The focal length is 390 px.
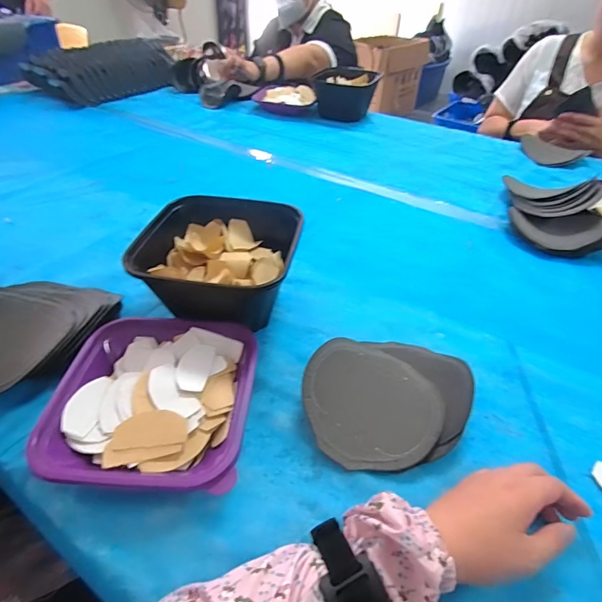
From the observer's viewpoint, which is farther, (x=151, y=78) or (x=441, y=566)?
(x=151, y=78)

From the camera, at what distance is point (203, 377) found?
0.40 meters

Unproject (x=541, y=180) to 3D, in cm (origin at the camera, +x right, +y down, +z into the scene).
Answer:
(51.2, -25.7, 84.2)

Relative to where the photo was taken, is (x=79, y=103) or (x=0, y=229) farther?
(x=79, y=103)

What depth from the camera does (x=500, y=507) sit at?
273 mm

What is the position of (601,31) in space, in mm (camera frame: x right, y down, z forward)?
(747, -671, 981)

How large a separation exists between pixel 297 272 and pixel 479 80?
2.52 m

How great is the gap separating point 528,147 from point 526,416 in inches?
30.75

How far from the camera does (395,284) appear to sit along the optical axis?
57.5 centimetres

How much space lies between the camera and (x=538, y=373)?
1.496ft

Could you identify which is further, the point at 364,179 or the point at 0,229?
the point at 364,179

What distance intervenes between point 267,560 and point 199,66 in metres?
1.43

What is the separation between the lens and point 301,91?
1189mm

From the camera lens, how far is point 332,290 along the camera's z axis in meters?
0.56

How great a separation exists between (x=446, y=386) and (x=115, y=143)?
37.43 inches

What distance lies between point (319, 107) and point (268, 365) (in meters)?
0.94

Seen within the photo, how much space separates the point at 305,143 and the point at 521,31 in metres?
2.03

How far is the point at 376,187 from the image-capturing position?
80.5 cm

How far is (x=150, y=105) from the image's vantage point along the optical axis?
1185mm

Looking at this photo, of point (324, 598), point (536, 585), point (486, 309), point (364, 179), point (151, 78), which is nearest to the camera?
point (324, 598)

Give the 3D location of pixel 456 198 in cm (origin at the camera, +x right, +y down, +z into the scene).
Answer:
(30.3, -20.0, 77.0)

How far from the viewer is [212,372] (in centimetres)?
40.9

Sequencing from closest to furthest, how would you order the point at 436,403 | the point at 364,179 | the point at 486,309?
1. the point at 436,403
2. the point at 486,309
3. the point at 364,179
